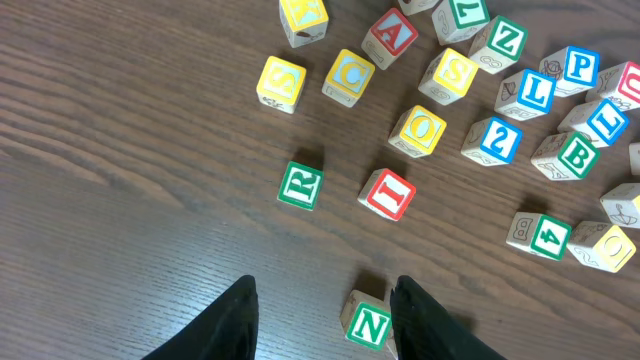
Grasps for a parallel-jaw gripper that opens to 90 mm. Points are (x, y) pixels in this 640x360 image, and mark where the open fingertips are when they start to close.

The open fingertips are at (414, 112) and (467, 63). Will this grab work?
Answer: No

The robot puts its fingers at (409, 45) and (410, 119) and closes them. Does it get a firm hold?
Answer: No

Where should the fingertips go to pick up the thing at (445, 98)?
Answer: [[415, 66], [467, 96]]

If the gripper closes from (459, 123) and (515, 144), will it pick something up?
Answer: Yes

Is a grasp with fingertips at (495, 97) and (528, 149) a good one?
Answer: No

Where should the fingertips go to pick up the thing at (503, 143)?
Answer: [[467, 117], [500, 169]]

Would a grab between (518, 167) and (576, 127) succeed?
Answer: No

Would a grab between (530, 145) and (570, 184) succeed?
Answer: Yes

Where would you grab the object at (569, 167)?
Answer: [[541, 132], [562, 185]]

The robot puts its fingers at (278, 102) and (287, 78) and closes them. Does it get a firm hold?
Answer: No

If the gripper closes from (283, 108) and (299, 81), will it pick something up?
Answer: No

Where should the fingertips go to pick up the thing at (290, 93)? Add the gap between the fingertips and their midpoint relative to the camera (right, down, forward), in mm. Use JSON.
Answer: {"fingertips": [[251, 77], [312, 102]], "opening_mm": 52, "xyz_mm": [-32, -73, 262]}

